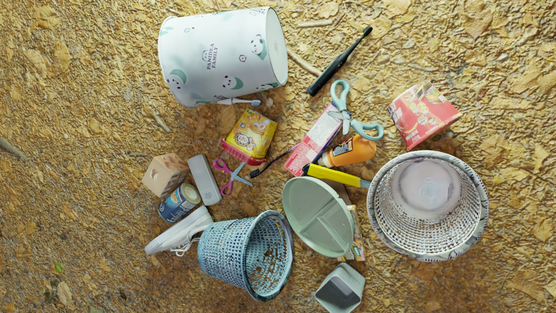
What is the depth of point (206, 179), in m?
1.151
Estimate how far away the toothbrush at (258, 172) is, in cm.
107.6
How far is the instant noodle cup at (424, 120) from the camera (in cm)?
87.6
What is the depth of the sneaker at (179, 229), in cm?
119.3
